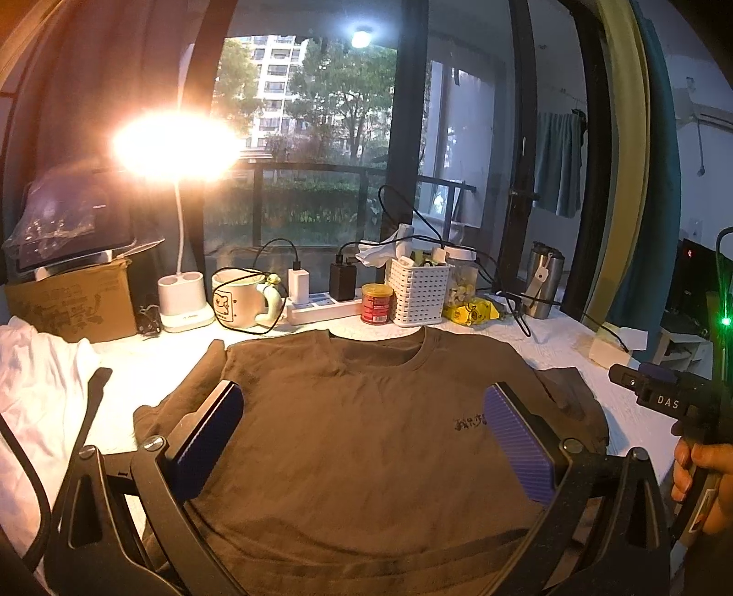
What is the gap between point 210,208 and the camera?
0.48 metres

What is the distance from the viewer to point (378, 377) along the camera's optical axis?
0.36m

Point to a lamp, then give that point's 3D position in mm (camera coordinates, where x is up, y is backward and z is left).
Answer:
(183, 294), at (17, -426, 319)

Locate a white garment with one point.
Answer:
(32, 394)

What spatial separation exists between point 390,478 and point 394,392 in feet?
0.41

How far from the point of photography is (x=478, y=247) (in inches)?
28.09

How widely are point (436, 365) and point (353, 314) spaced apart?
0.677 feet

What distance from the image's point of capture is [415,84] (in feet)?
1.63

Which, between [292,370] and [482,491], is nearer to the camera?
[482,491]

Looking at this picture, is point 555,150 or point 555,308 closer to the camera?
point 555,308

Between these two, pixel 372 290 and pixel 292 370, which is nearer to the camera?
pixel 292 370

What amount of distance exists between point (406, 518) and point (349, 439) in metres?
0.10

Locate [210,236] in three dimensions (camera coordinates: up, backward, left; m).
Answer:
(0.136, -0.499, 0.312)

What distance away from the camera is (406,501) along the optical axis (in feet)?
0.64

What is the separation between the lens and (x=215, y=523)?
14.5 centimetres

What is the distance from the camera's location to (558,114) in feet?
3.91

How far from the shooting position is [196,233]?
0.47m

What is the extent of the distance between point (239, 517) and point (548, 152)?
81.60 inches

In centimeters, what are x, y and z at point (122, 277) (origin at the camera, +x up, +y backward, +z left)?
(4.0, -31.6, 37.4)

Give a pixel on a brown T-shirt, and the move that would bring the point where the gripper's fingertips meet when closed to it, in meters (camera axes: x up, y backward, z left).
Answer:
(367,436), offset (-0.099, -0.134, -0.003)
